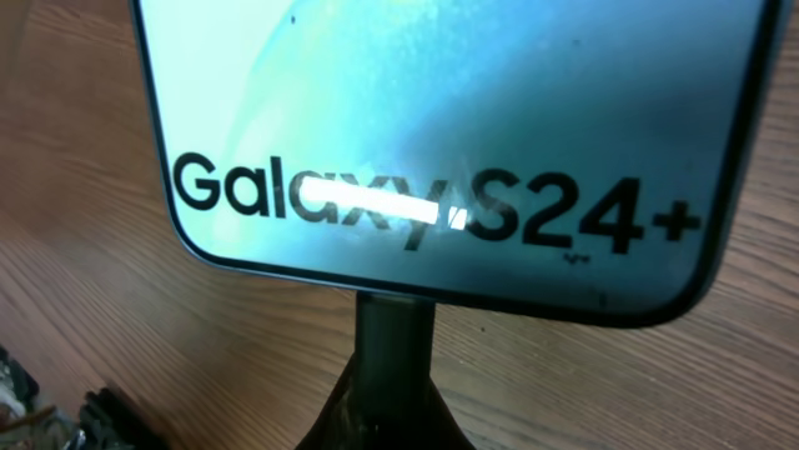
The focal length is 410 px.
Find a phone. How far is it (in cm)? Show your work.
Location: (476, 154)
Edges: (161, 163), (745, 163)
Size in pixels = 745 - 161 = 584 px
Actual size ~ 7.3 cm
Distance from the camera = focal length * actual size / size in pixels = 410 * 7.3 / 584 = 5.1 cm
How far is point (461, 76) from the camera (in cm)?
4.6
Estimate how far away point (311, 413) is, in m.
0.319
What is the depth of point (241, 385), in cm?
35.0
